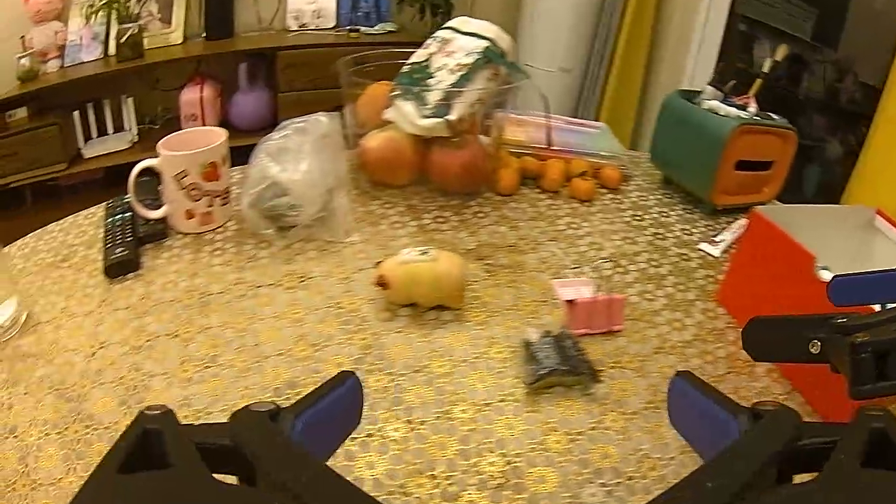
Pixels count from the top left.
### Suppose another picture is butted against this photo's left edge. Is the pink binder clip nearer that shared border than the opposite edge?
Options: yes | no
no

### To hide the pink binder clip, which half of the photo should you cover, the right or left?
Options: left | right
right

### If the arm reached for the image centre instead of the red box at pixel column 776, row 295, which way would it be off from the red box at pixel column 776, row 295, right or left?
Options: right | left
left

